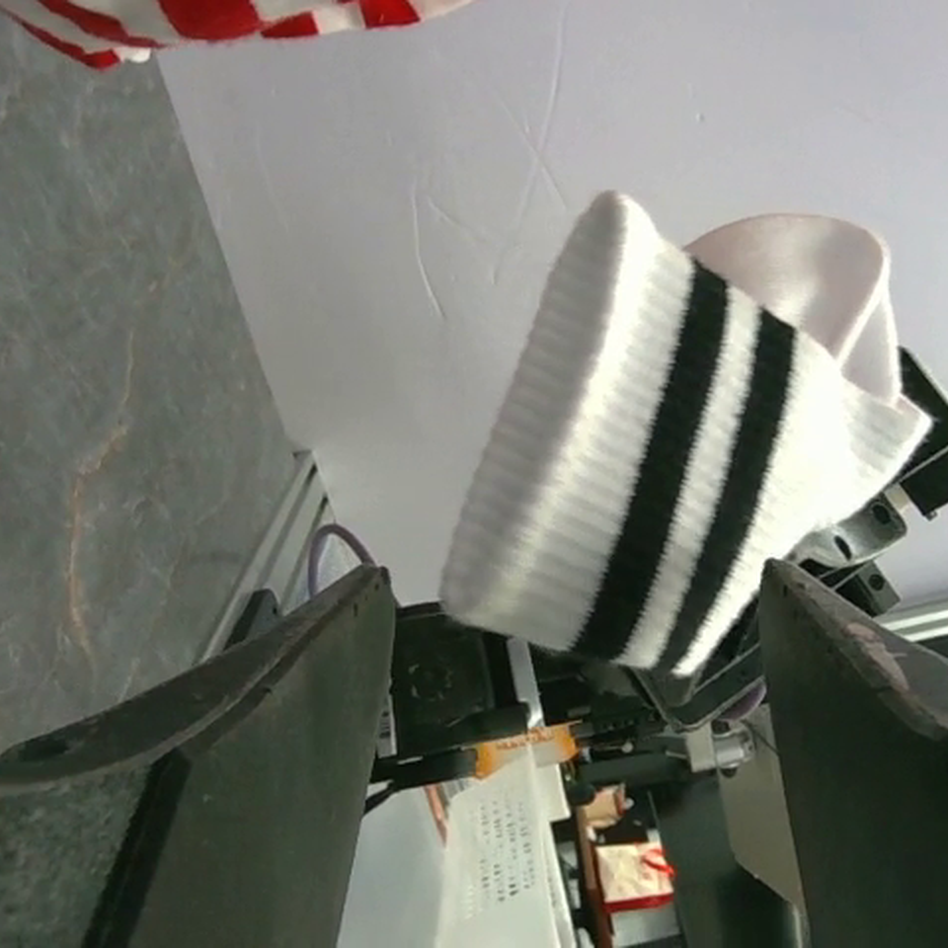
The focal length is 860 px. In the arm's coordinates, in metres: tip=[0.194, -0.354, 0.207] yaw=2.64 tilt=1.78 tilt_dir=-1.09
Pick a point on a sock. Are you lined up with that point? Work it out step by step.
Sock: at (690, 443)
Going straight down, the gripper lands at: (572, 583)
Error right in the picture ~ -0.018 m, after correcting for the viewing angle (in raw pixels, the point is right of the landing spot)
Error up in the picture ~ -0.007 m, after correcting for the viewing angle (in raw pixels, the point is above the landing spot)
Picture right, in the arm's axes = (cos(yaw), sin(yaw)) = (cos(2.64), sin(2.64)) = (-0.877, 0.481)
Picture up, in the arm's axes = (-sin(yaw), cos(yaw)) = (-0.481, -0.877)
Move = error right * picture right + error up * picture up = -0.018 * (-0.877, 0.481) + (-0.007) * (-0.481, -0.877) = (0.019, -0.003) m
Target = tip + move = (0.194, -0.354) + (0.019, -0.003) = (0.213, -0.357) m
Length of the move = sqrt(0.019**2 + (-0.003)**2) = 0.019 m
Lined up (within 0.02 m)? 0.019 < 0.02, so yes
